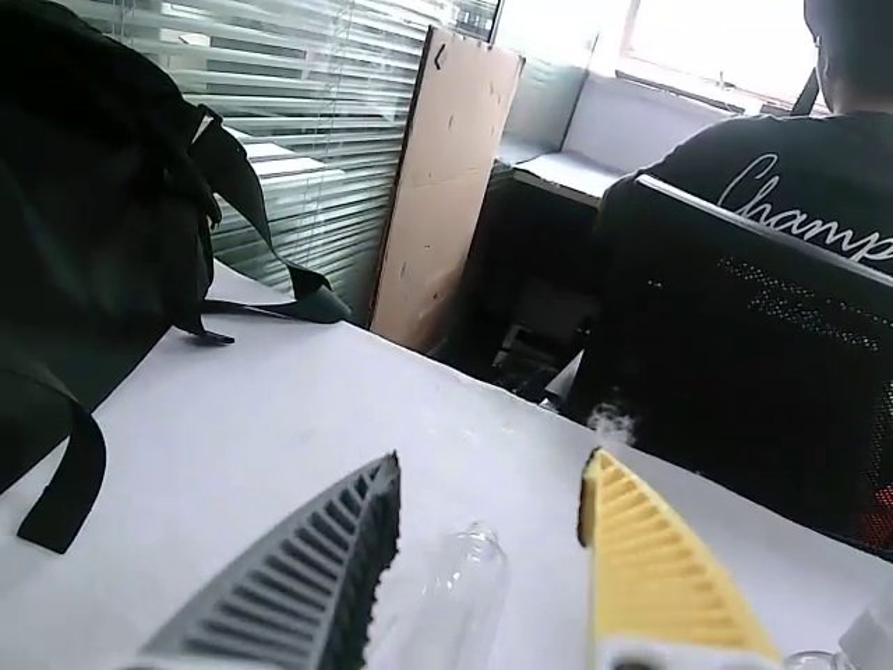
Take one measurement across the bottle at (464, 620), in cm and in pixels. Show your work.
Real size ≈ 4.2 cm
Opposite edges: (421, 593), (492, 638)
Size in the image = √((492 − 421)² + (638 − 593)²) = 84 px
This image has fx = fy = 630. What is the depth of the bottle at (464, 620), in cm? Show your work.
Depth = focal length × real size ÷ size in the image = 630 × 4.2 ÷ 84 = 31.5 cm
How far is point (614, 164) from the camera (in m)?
1.96
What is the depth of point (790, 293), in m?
0.49
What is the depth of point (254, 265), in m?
0.82
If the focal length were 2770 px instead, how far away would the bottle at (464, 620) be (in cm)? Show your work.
Depth = focal length × real size ÷ size in the image = 2770 × 4.2 ÷ 84 = 138.5 cm
